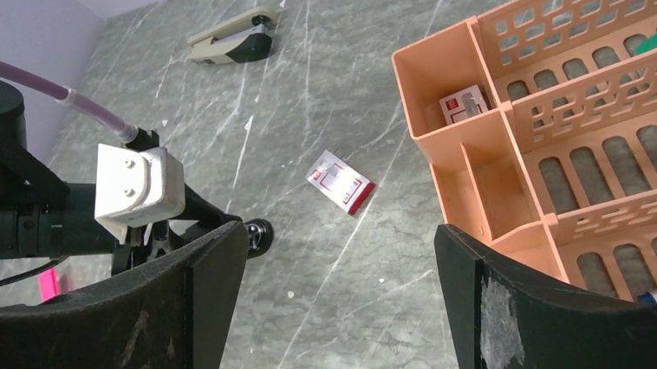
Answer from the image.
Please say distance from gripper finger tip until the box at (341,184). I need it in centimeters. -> My estimate: 22.8 centimeters.
